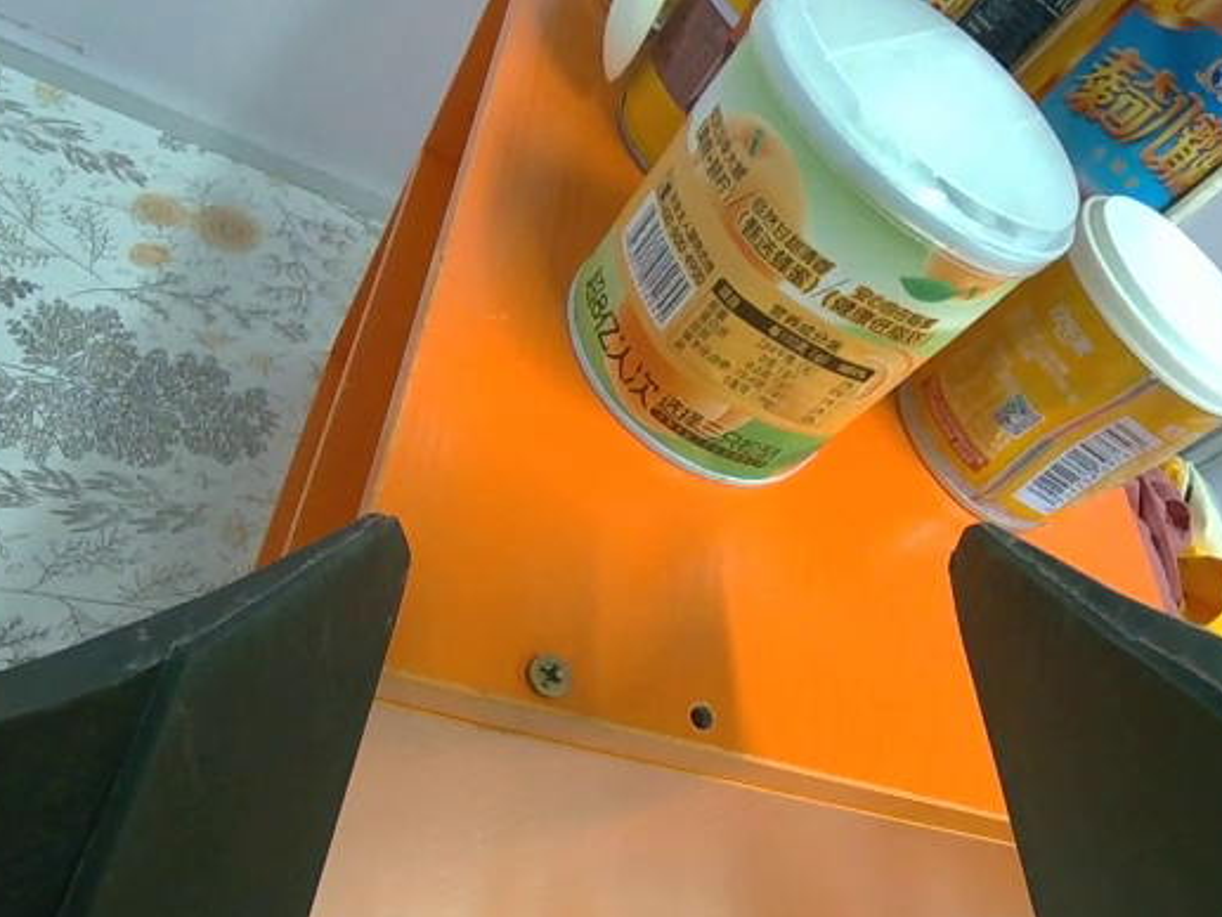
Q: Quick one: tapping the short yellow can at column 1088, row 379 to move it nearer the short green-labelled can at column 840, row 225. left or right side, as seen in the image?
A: right
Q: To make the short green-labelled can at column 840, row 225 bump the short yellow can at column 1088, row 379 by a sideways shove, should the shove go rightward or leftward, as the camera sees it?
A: rightward
